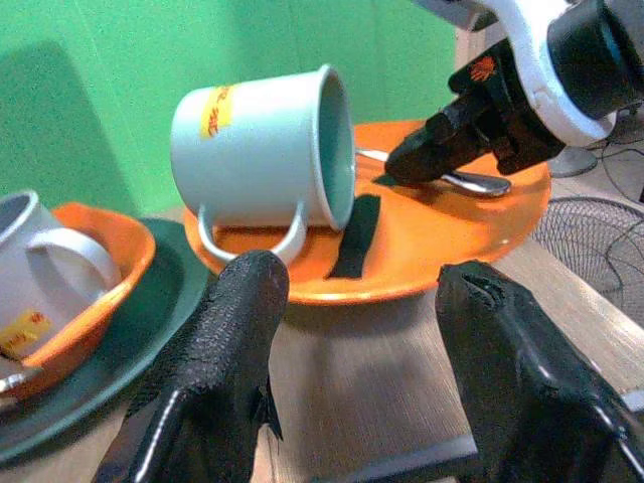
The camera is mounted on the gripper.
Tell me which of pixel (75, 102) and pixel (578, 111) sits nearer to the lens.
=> pixel (578, 111)
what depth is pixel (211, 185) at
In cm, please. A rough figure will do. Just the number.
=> 21
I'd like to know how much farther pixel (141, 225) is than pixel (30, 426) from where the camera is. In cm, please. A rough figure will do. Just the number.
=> 7
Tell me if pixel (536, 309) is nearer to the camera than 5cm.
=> no
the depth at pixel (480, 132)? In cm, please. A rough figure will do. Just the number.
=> 20
